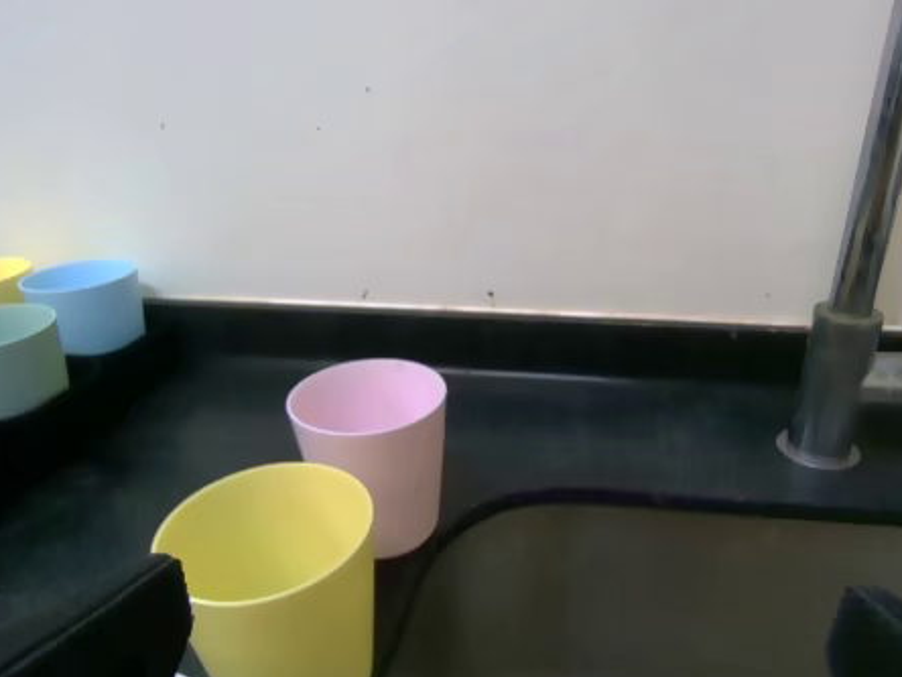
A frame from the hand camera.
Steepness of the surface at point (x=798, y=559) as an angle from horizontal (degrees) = 78
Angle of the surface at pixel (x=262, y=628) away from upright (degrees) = 1
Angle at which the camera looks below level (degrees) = 25
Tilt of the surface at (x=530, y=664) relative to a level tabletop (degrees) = 63
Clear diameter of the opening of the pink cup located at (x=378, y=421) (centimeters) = 7
